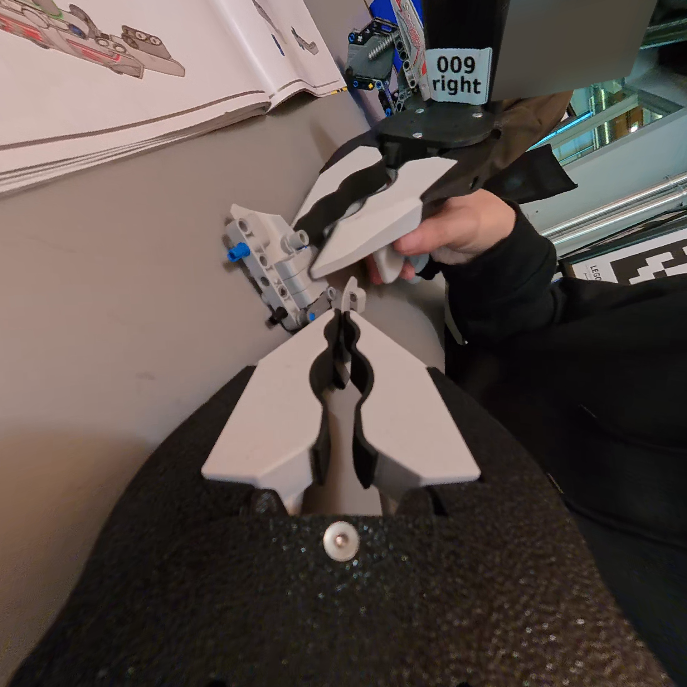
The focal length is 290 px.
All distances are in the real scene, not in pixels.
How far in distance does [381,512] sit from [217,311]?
14.2cm

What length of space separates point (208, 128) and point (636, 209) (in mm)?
4275

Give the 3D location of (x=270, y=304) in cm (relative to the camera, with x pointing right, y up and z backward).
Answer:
(-3.6, 1.9, -14.2)

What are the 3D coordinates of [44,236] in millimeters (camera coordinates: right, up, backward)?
(-84, 30, -81)

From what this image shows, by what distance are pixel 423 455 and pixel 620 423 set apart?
27.9 cm

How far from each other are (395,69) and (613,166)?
13.367ft

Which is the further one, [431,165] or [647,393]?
[647,393]

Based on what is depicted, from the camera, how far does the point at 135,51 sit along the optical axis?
0.369 feet

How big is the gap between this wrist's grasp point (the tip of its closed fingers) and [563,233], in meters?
4.25

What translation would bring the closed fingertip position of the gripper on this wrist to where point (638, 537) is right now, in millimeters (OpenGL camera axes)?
(218, -157, -60)

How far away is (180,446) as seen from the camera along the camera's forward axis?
0.07 meters

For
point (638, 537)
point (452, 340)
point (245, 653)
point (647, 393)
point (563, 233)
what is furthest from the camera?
point (563, 233)

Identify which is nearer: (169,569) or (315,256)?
(169,569)

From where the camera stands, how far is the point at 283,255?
141 millimetres

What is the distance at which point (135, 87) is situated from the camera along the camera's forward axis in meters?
0.11

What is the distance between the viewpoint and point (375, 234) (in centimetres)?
14.0

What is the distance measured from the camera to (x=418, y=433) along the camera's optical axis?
74 mm

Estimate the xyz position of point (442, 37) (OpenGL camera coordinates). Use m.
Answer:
(0.056, 0.175, -0.164)

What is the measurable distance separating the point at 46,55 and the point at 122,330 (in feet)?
0.29

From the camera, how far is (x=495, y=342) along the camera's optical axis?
1.148 feet

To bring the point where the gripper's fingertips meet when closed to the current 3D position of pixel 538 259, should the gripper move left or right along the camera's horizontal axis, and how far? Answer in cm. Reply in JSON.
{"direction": "right", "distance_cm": 18.0}

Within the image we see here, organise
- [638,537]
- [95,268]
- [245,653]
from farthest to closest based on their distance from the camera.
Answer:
1. [638,537]
2. [95,268]
3. [245,653]

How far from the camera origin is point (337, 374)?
0.15 m

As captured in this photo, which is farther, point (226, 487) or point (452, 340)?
point (452, 340)

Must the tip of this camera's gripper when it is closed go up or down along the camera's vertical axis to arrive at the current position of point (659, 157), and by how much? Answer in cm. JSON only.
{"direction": "up", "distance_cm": 182.0}

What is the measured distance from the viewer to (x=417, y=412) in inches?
3.17

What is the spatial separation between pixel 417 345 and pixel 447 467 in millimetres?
229
